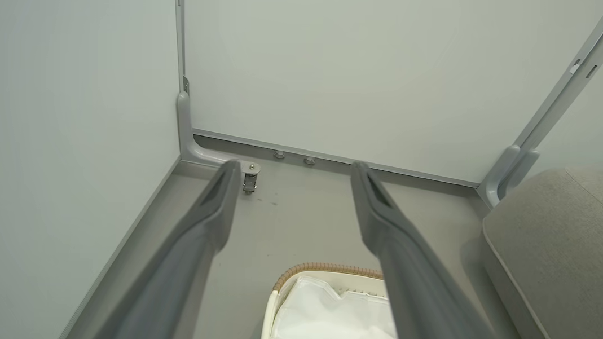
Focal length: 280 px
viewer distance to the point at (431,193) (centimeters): 94.3
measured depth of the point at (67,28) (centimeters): 26.3
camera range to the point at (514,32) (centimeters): 63.3
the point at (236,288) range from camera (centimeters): 55.8
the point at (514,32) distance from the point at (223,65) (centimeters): 70.9
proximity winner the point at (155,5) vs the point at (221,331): point at (155,5)
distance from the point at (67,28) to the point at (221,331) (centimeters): 50.9
